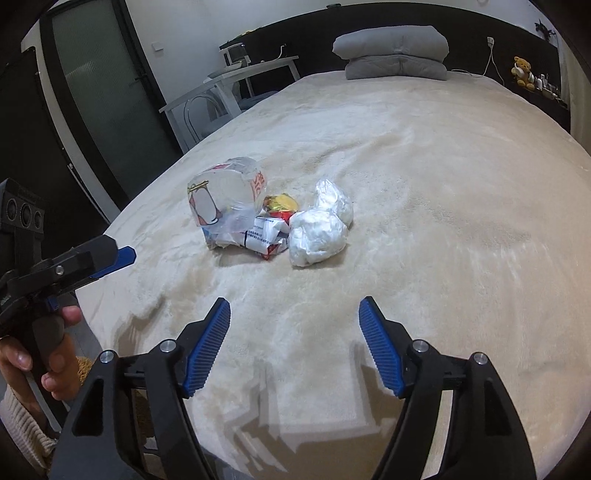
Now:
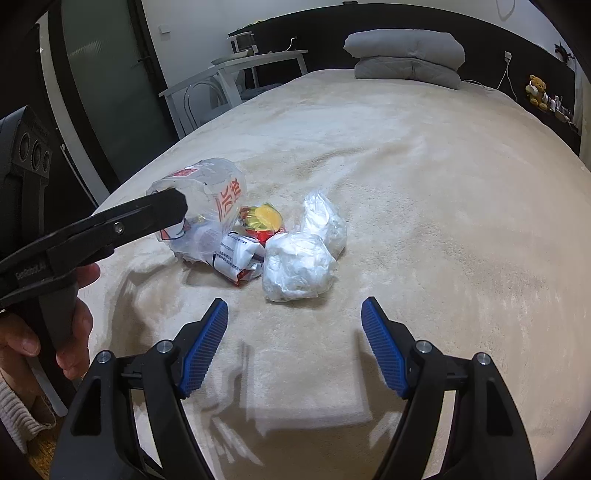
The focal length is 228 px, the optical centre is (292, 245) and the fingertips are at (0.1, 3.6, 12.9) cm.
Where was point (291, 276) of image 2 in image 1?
[313, 240]
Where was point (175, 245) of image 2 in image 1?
[211, 229]
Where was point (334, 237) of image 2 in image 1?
[343, 211]
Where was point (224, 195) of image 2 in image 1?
[255, 181]
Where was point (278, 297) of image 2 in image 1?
[303, 261]
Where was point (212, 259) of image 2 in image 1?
[244, 239]
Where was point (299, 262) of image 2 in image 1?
[318, 228]
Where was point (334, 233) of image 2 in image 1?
[343, 209]
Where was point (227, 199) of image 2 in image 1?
[257, 185]
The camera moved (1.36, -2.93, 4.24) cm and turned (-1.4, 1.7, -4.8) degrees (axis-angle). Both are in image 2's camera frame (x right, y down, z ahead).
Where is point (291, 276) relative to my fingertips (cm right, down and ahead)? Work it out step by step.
Same point in image 1: (313, 240)
Lens distortion: small
Without the rotation = (313, 240) rotated by (1.4, -1.7, 4.8) degrees = (307, 236)
Shift in y = 236 - 276 = -40 px
Pixels from centre = 236 - 245 = -9 px
Depth = (focal length × move down - pixels from centre × move ahead) / shift = (228 × (-2.93) - (-9) × 4.24) / (-40) = (-668.04 - (-38.16)) / (-40) = -629.88 / (-40) = 15.7 cm
Right of the camera = (x - centre x) × depth / focal length = (291 - 292) × 15.7 / 228 = -0.1 cm
Down from the camera = (y - centre y) × depth / focal length = (276 - 245) × 15.7 / 228 = 2.1 cm
From the fingertips = (right, down, depth) - fingertips = (-0.1, 2.1, 15.7) - (0.1, 3.6, 12.9) = (-0.2, -1.5, 2.8) cm
Between the fingers? no
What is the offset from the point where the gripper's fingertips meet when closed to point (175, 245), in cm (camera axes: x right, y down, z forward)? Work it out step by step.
Same point in image 1: (211, 229)
Lens distortion: too large to triangulate
Depth by eye ≈ 19.5 cm
Right of the camera ≈ -11.1 cm
Down from the camera ≈ 0.1 cm
From the fingertips = (right, down, depth) - fingertips = (-11.1, 0.1, 19.5) - (0.1, 3.6, 12.9) = (-11.2, -3.5, 6.6) cm
Between the fingers? no
